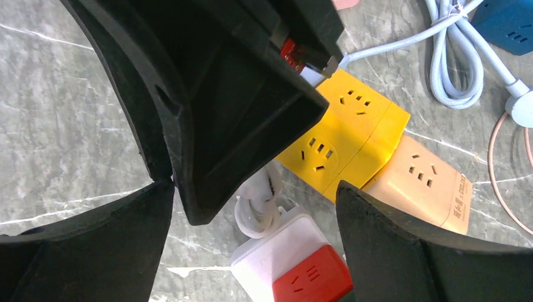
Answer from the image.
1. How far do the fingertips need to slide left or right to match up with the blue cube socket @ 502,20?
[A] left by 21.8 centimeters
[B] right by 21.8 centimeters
B
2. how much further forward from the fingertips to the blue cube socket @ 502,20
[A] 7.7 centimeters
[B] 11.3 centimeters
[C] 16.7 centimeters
C
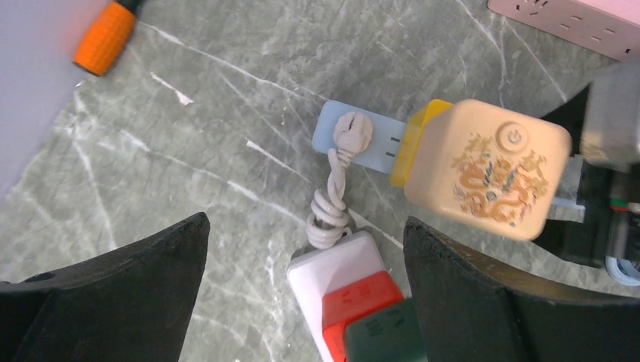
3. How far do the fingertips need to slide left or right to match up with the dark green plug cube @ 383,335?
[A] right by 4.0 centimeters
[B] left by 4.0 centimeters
A
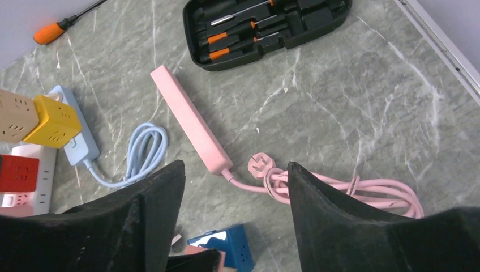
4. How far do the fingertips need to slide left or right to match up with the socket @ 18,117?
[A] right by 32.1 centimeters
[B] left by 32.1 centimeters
B
